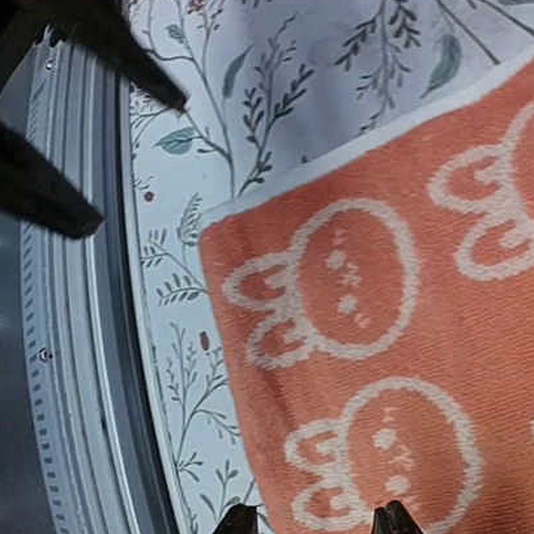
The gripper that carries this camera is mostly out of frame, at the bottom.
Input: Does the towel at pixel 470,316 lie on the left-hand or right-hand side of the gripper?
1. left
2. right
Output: 2
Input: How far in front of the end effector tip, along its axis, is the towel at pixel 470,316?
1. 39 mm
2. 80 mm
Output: 1
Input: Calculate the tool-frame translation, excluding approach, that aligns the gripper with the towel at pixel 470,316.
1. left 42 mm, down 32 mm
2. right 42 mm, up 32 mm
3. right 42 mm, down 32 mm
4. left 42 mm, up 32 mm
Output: 2
